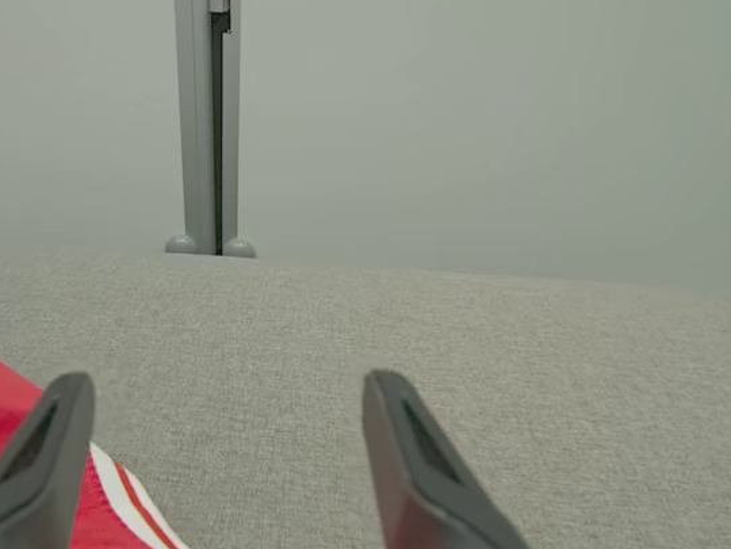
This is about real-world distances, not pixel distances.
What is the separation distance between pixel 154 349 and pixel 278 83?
48.1 centimetres

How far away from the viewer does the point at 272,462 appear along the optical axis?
0.261 meters

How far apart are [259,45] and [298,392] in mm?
517

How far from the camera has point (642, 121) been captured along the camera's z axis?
0.774 meters

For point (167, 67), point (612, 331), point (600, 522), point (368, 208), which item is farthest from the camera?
point (368, 208)

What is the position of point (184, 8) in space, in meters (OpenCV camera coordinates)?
(-0.189, -0.279, 0.704)

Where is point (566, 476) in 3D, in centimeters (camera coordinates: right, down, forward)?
(7.8, 8.1, 28.3)

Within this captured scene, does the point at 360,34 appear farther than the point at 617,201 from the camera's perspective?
No

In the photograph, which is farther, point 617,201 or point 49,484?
point 617,201

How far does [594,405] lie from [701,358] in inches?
3.72

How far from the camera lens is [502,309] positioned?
425 millimetres

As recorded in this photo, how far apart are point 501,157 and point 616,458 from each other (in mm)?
529

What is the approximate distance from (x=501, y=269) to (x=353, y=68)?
0.949ft

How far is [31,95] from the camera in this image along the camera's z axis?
728 mm

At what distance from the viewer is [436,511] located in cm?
7.9

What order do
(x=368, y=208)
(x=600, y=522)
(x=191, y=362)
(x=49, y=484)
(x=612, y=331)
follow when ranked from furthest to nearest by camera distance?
1. (x=368, y=208)
2. (x=612, y=331)
3. (x=191, y=362)
4. (x=600, y=522)
5. (x=49, y=484)

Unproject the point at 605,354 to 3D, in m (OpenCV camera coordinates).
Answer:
(0.124, 0.043, 0.386)

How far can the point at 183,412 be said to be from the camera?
281 mm

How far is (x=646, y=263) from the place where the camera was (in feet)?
2.773

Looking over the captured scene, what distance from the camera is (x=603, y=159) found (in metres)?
0.790

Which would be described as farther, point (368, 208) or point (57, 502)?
point (368, 208)

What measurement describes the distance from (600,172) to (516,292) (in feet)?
1.301

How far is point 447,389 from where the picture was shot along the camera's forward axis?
1.071 ft
